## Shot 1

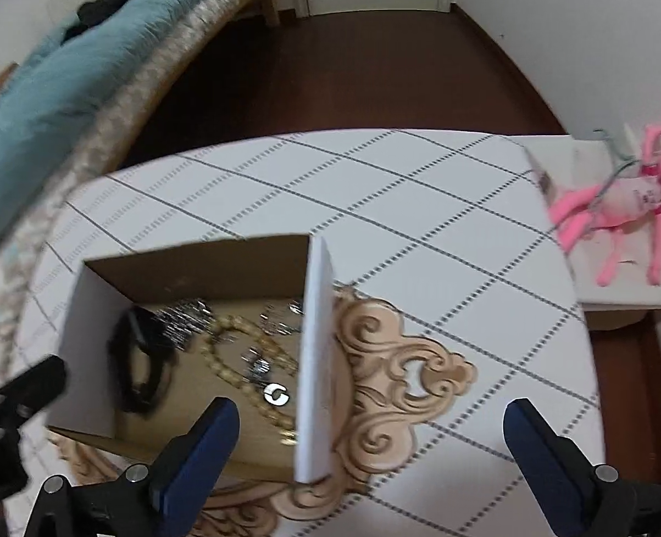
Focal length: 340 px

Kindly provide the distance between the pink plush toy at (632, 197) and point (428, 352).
~59.0 cm
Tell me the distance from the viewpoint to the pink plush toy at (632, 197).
~44.1 cm
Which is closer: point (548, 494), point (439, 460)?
Point (548, 494)
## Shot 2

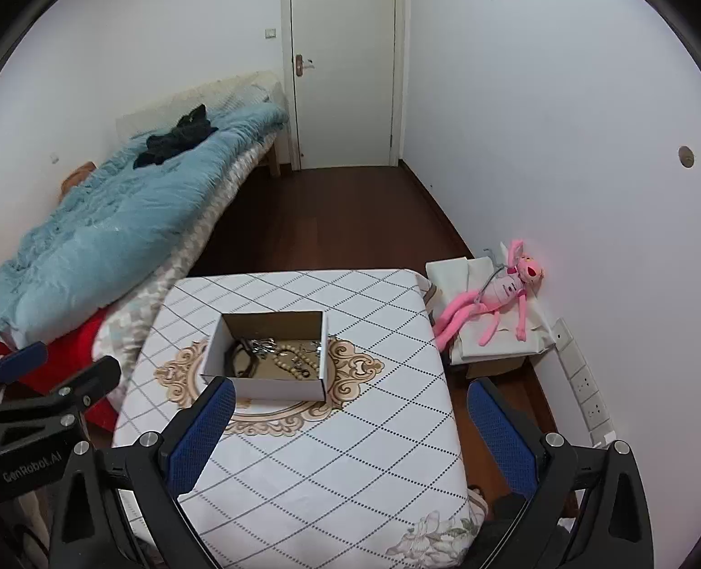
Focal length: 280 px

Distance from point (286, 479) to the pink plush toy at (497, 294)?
~78.9 cm
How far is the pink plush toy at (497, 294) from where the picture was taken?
~80.7 cm
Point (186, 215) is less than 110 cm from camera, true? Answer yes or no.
Yes
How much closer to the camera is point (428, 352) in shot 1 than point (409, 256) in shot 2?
115.9 cm
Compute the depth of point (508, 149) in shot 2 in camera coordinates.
~81.4 cm
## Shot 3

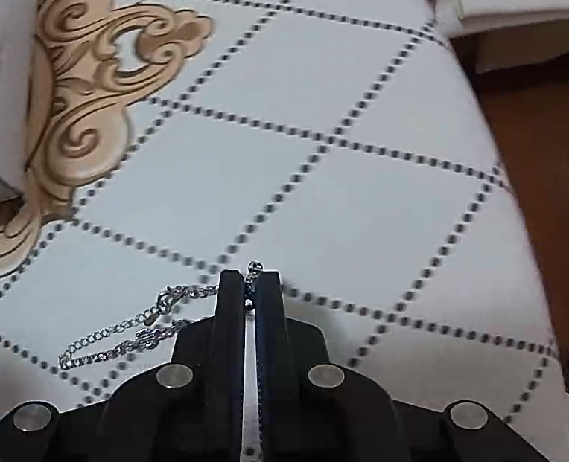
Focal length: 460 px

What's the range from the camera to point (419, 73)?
~16.8 cm
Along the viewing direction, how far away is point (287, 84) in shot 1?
~119.0 cm
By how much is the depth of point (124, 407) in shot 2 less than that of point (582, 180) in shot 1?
20.8 cm
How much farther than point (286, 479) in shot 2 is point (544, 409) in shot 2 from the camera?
~38.8 cm
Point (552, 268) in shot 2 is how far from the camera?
~68.4 cm
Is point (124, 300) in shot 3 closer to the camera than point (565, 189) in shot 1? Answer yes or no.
Yes
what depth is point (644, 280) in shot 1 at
~42.9 cm
